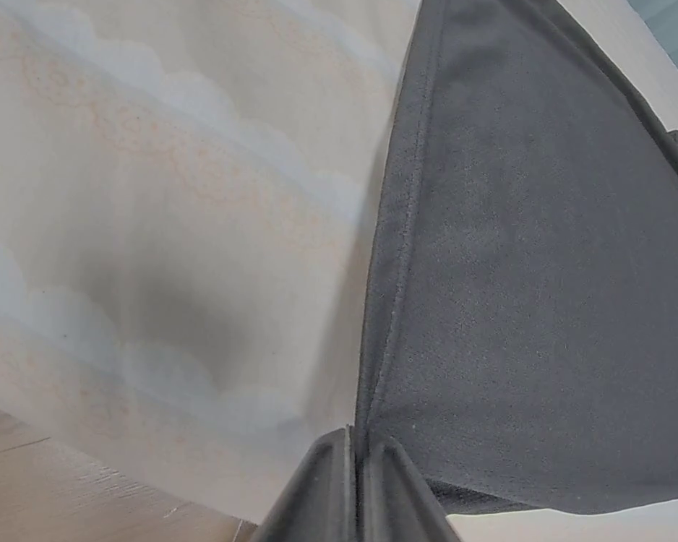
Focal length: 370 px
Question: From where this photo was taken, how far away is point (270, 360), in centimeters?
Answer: Approximately 10.5 cm.

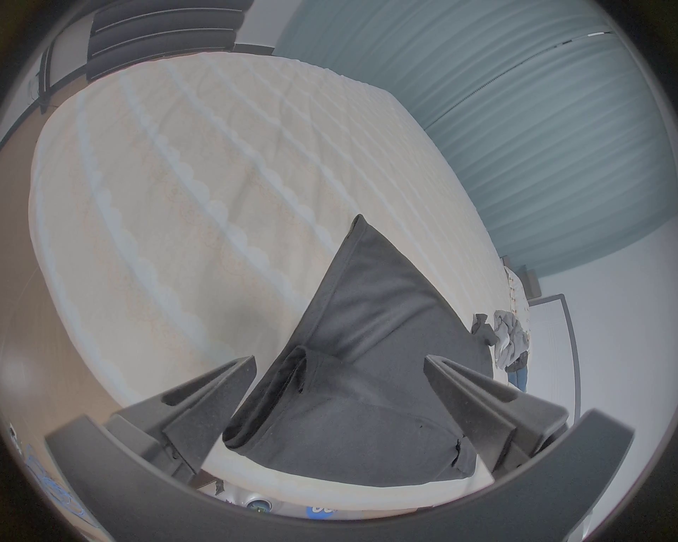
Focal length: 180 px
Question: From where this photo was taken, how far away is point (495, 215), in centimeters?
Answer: Approximately 120.1 cm.

